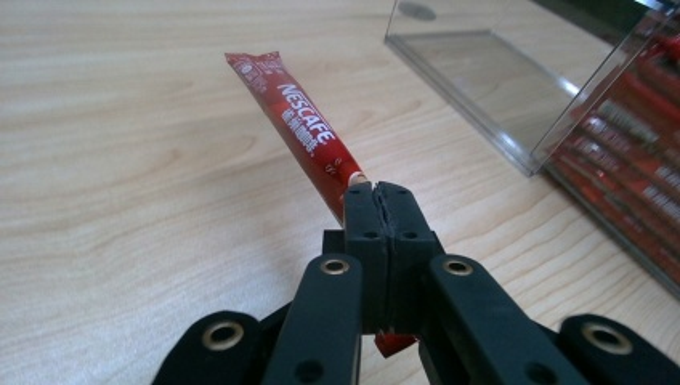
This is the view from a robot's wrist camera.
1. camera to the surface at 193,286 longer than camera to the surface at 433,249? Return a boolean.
true
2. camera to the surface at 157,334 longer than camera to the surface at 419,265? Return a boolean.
true
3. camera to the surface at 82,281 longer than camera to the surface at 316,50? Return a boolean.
false
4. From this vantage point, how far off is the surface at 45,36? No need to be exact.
9in
